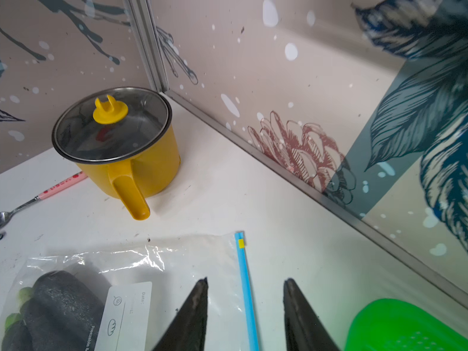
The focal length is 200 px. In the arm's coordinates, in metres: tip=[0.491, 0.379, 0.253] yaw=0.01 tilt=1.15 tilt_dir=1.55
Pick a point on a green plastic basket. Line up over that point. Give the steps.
Green plastic basket: pixel (393, 326)
Going straight down, the gripper lands at: (236, 328)
Offset right in the image ≈ 0.176 m
Offset up in the image ≈ -0.002 m
Image right, in the arm's axes = (cos(yaw), sin(yaw)) = (cos(0.01), sin(0.01)) = (1.000, 0.010)
Image up, in the arm's axes = (-sin(yaw), cos(yaw)) = (-0.010, 1.000)
Move = offset right · image right + offset up · image up = 0.176 · (1.000, 0.010) + (-0.002) · (-0.010, 1.000) = (0.176, 0.000) m
Target = tip + move = (0.491, 0.379) + (0.176, 0.000) = (0.667, 0.379) m
Distance to move = √(0.176² + 0.000²) = 0.176 m
Lined up already (within 0.02 m)? 0.176 ≥ 0.02, so no
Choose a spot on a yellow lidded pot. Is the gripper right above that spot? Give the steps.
Yellow lidded pot: pixel (147, 172)
Going straight down, the gripper lands at: (236, 328)
Offset right in the image ≈ -0.154 m
Offset up in the image ≈ 0.186 m
Image right, in the arm's axes = (cos(yaw), sin(yaw)) = (cos(0.01), sin(0.01)) = (1.000, 0.010)
Image up, in the arm's axes = (-sin(yaw), cos(yaw)) = (-0.010, 1.000)
Move = offset right · image right + offset up · image up = -0.154 · (1.000, 0.010) + 0.186 · (-0.010, 1.000) = (-0.156, 0.184) m
Target = tip + move = (0.491, 0.379) + (-0.156, 0.184) = (0.335, 0.563) m
Distance to move = √((-0.156)² + 0.184²) = 0.241 m
Lined up (within 0.02 m)? 0.241 ≥ 0.02, so no
